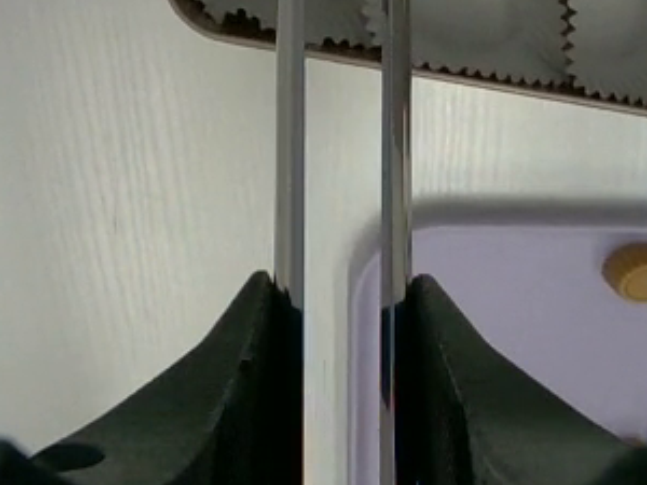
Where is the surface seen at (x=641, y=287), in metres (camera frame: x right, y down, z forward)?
(0.119, 0.017, 0.313)

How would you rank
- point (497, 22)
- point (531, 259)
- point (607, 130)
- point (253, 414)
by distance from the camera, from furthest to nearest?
point (531, 259), point (607, 130), point (497, 22), point (253, 414)

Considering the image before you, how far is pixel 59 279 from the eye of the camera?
0.34 metres

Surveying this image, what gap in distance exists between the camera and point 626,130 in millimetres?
306

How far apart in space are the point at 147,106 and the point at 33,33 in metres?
0.05

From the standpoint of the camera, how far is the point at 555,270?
329mm

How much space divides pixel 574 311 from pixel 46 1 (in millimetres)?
231

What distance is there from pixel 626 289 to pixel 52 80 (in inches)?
8.91

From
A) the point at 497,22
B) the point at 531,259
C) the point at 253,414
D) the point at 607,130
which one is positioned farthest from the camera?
the point at 531,259

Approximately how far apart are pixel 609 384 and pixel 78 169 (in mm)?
229

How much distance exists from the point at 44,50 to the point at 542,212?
0.19 metres

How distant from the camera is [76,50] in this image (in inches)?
12.08

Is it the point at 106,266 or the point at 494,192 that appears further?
the point at 106,266

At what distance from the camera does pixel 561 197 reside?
12.53 inches

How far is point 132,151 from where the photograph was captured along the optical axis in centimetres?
32.1

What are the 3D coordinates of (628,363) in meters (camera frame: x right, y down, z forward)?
(0.125, 0.049, 0.343)

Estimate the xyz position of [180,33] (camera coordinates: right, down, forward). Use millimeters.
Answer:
(-51, -75, 302)

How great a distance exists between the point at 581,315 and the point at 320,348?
0.11 meters

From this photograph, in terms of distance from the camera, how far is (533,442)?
7.7 cm

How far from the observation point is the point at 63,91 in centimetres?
31.3

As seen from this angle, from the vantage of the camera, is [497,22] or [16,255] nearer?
[497,22]

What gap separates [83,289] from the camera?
34.7 cm
